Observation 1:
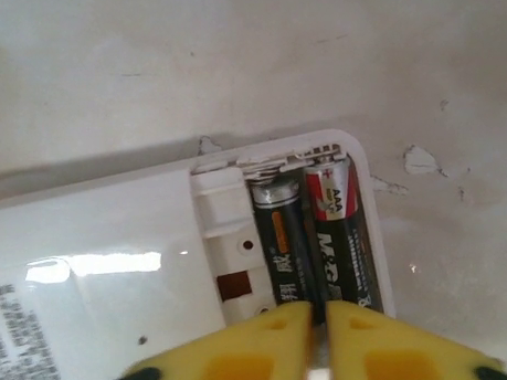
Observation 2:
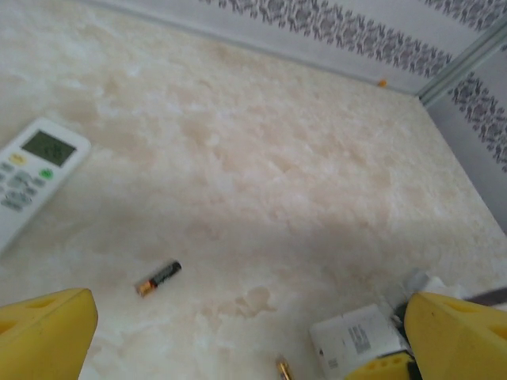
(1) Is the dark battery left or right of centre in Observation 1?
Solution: Right.
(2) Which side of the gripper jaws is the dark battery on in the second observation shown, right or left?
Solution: Left.
